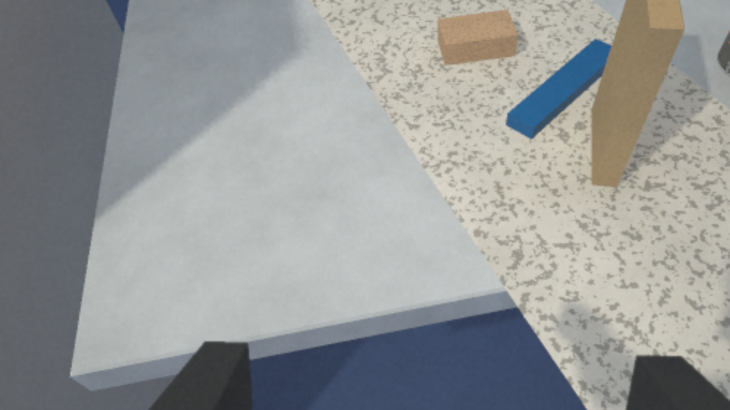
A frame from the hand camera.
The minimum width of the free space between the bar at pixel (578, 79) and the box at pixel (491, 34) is 44 millimeters.
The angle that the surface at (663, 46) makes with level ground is 90°.
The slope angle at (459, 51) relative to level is 90°.
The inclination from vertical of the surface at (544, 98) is 90°.
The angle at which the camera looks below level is 51°.
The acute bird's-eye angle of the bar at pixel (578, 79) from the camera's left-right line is 44°.
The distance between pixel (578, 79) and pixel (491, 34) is 81 millimeters.
